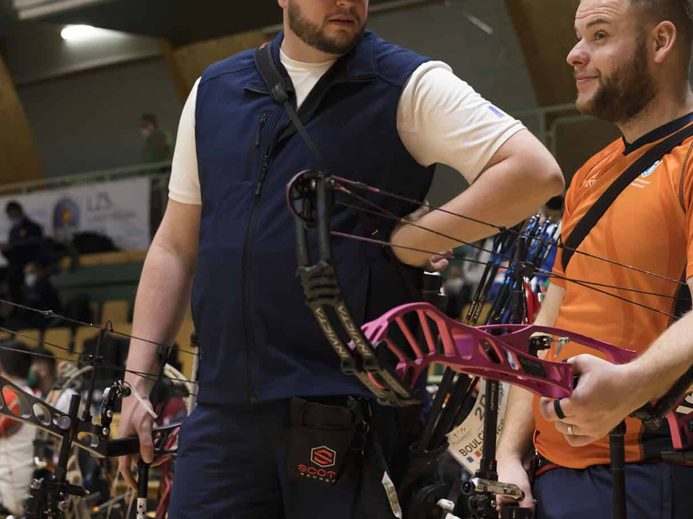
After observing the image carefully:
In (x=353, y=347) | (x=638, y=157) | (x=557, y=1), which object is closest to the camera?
(x=353, y=347)

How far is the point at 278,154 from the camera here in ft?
8.67

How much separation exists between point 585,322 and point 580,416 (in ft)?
1.27

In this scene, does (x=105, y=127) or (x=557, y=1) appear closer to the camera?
(x=557, y=1)

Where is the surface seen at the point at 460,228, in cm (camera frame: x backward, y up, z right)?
(-255, 5, 20)

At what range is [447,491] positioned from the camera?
2.88 meters

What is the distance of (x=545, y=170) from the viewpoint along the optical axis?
8.56ft

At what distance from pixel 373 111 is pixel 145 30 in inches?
527

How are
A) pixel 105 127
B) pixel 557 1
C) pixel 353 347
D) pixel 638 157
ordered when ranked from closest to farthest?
1. pixel 353 347
2. pixel 638 157
3. pixel 557 1
4. pixel 105 127

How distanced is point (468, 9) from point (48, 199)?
491 centimetres

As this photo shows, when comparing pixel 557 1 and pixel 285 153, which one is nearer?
pixel 285 153

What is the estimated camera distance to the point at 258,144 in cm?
266

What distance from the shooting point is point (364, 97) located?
105 inches

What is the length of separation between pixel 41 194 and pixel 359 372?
43.7 ft

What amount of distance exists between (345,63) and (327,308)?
30.9 inches

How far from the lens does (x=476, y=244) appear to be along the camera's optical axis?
2.44m

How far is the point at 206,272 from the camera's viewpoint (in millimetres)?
2651

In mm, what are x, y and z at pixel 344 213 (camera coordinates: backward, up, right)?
(-2545, 80, -4)

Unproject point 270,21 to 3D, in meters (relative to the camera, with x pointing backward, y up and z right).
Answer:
(-15.03, 2.46, -0.78)

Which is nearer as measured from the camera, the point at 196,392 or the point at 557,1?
the point at 196,392

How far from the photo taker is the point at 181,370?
4.44 meters

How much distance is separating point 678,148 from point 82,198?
12620mm

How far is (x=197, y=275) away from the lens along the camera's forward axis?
2690 millimetres
